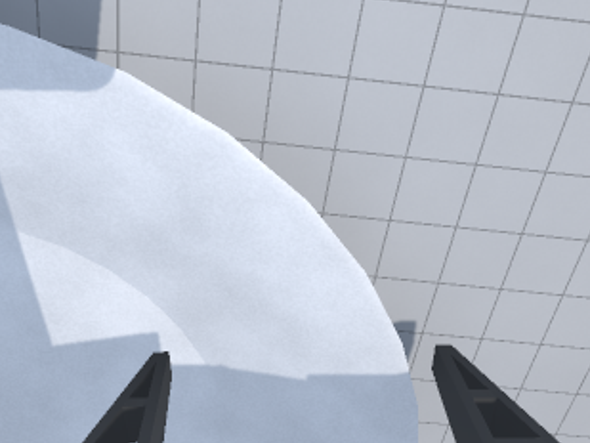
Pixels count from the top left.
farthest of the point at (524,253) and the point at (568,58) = The point at (524,253)
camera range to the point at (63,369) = 6.5 inches
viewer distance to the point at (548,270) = 6.4 inches
